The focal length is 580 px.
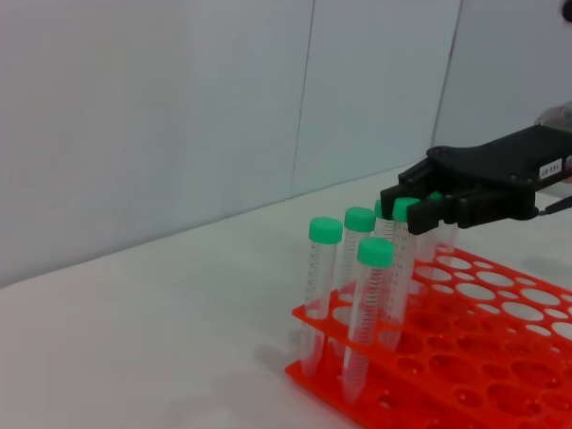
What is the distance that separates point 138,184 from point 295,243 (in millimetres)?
176

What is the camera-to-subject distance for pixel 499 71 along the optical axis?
92.1cm

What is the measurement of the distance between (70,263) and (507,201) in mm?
371

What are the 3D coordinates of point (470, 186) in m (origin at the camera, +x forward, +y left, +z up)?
(0.379, -0.120, 0.019)

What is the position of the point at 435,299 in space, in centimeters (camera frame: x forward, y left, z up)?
(42.4, -10.9, -6.3)

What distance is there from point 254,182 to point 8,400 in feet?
1.26

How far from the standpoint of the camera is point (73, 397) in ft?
1.18

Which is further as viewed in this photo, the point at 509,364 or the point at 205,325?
the point at 205,325

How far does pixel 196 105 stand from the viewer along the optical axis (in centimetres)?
57.3

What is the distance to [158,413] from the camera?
35.6cm

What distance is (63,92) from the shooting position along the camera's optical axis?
1.525 ft

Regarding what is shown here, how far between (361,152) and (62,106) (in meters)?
0.48

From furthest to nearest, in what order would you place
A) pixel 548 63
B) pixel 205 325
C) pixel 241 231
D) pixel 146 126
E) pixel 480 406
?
1. pixel 548 63
2. pixel 241 231
3. pixel 146 126
4. pixel 205 325
5. pixel 480 406

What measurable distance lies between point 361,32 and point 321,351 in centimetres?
48.9

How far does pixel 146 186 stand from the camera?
559 mm

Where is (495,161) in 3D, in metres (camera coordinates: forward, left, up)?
(0.383, -0.138, 0.035)

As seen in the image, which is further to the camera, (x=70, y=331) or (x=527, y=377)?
(x=70, y=331)

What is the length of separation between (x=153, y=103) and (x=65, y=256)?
15.9 centimetres

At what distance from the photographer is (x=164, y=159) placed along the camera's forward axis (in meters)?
0.56

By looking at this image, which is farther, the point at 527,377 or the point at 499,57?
the point at 499,57

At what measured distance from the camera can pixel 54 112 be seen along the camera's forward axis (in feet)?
1.52

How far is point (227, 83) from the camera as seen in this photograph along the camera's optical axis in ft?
1.96

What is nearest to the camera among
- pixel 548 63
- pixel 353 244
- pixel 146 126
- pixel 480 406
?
pixel 480 406
